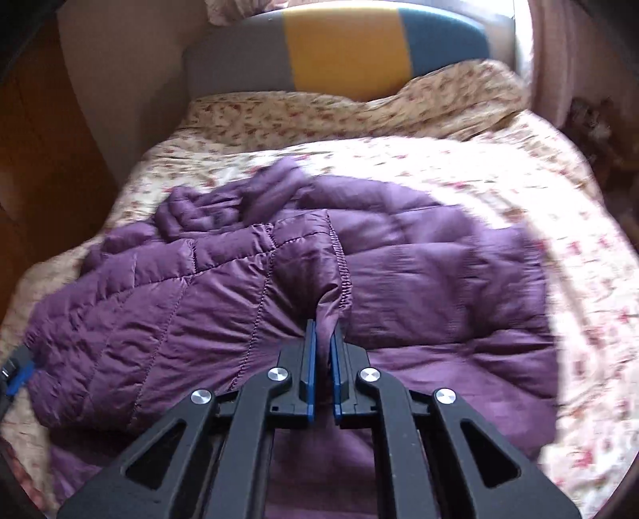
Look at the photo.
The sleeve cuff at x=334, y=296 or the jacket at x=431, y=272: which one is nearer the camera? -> the sleeve cuff
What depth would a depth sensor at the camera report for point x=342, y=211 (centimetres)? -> 20.6cm
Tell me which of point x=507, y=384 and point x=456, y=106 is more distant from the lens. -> point x=456, y=106
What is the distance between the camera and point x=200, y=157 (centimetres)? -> 52.9cm
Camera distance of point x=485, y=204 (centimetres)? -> 23.0cm
